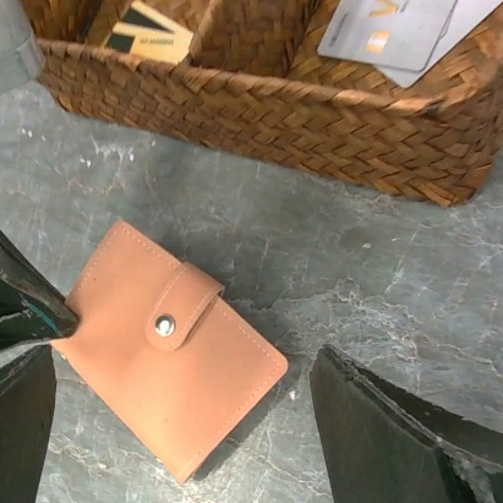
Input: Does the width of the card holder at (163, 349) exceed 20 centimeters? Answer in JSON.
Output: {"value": false}
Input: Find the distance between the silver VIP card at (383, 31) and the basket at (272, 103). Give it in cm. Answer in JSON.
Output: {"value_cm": 9.6}
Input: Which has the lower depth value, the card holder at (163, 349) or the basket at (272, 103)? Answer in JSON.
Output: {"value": "basket"}
